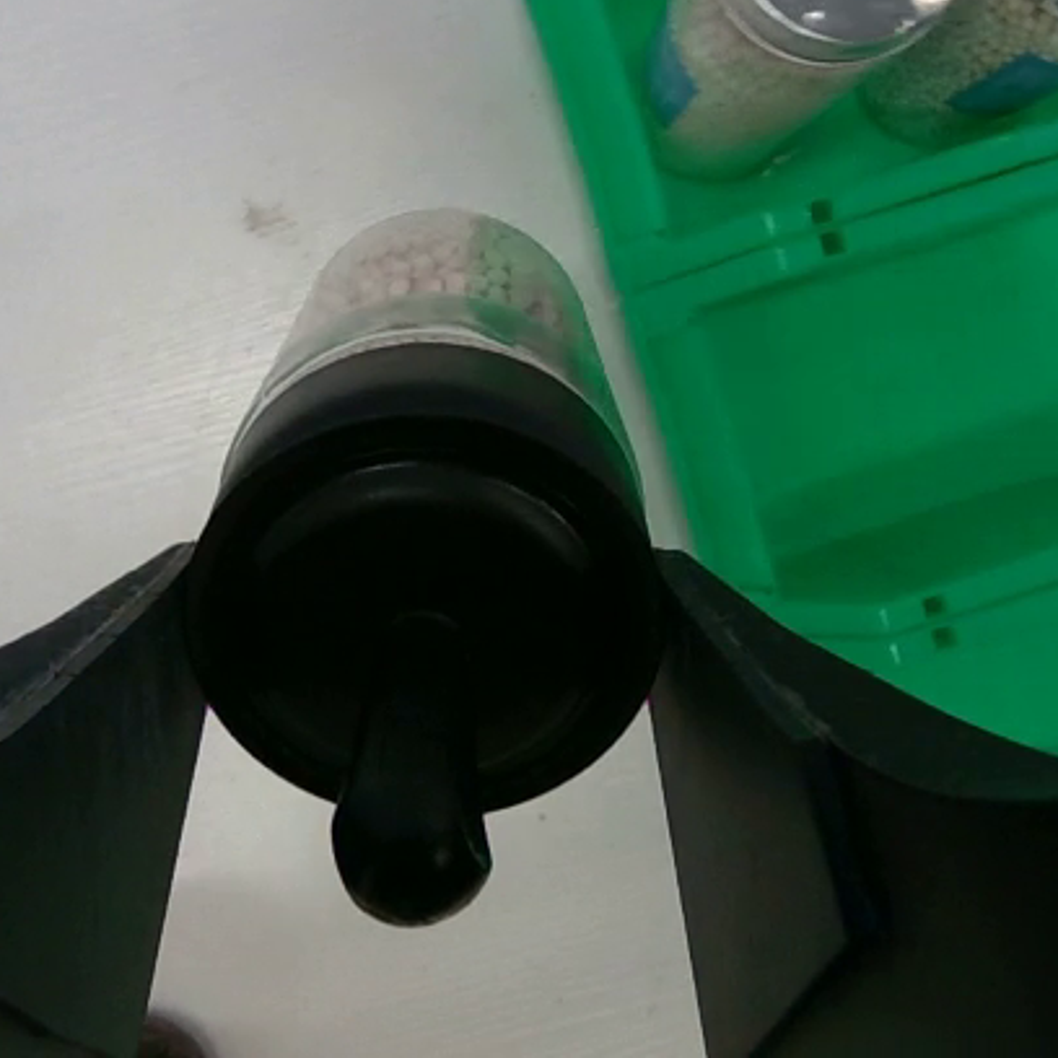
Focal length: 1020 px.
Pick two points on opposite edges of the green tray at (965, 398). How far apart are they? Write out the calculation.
Physical span: about 11.9 cm
Edge pixels: (927, 201), (1043, 586)
Span in the image = sqrt((1043 - 927)^2 + (586 - 201)^2) = 402 px
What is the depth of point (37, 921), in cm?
8.8
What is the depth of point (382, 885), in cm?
9.2
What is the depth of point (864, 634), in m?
0.31
